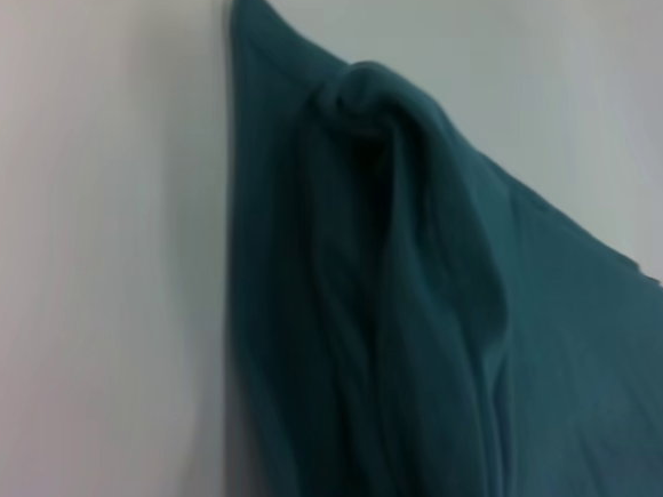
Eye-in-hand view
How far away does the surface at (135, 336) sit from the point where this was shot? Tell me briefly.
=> Roughly 172 millimeters.
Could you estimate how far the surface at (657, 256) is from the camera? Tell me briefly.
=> 545 millimeters.
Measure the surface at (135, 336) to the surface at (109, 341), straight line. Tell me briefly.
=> Around 7 millimeters.
